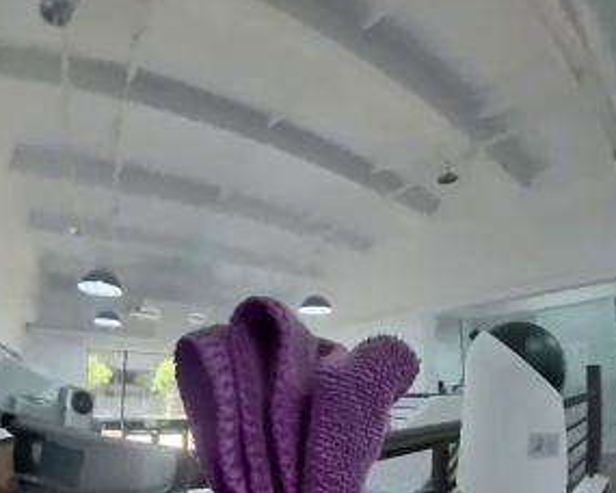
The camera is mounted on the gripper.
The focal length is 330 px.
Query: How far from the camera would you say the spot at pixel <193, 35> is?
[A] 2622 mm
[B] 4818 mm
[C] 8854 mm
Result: A
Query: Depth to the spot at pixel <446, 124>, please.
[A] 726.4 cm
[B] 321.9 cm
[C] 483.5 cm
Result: B
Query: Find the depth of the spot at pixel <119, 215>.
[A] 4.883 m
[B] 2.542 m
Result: A
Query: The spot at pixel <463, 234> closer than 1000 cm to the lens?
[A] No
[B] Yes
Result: B
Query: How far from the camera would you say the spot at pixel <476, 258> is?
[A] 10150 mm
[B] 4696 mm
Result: B
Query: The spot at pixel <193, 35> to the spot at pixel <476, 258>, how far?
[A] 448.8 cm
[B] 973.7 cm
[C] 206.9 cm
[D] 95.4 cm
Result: A
